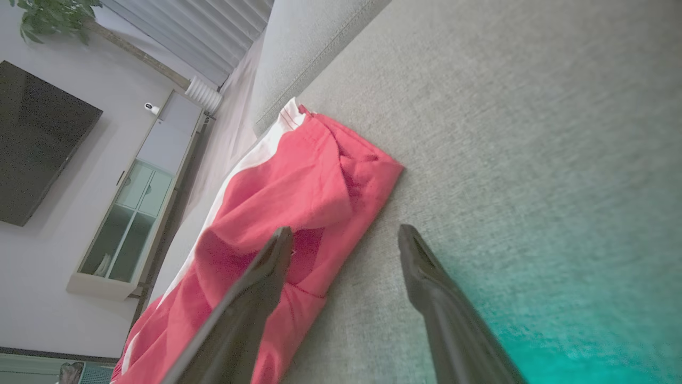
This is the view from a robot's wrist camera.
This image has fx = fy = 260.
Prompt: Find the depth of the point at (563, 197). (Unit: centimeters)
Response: Approx. 7.9 centimeters

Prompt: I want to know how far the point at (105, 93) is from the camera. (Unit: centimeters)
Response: Approx. 244.0 centimeters

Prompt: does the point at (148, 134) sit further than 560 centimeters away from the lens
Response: No

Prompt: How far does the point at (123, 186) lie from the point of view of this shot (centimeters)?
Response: Approx. 199.3 centimeters

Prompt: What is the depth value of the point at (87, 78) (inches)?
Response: Approx. 93.0 inches

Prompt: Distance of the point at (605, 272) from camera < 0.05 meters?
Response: No

